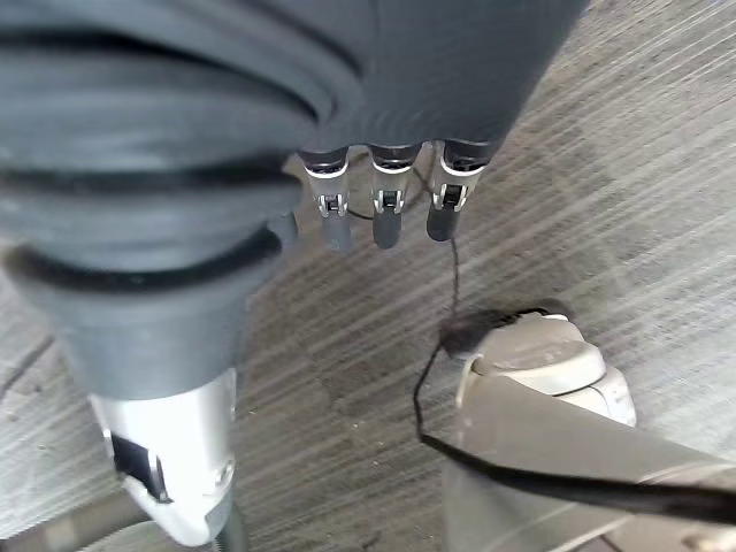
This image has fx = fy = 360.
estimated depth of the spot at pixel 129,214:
1.9 in.
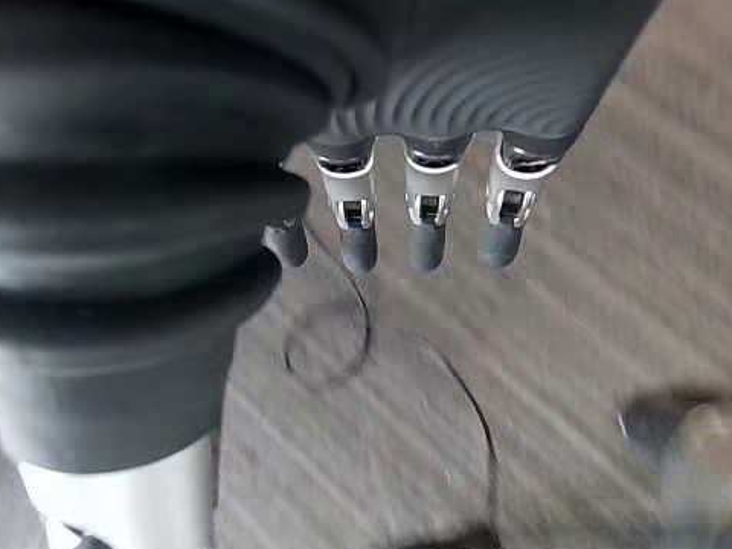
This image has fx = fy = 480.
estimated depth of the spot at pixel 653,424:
22.5 in.
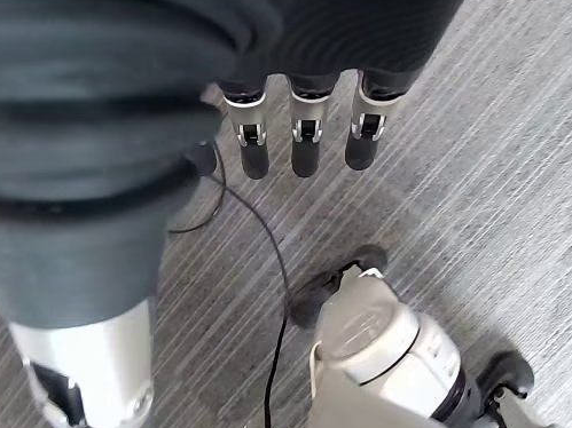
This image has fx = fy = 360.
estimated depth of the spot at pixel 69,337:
2.3 in.
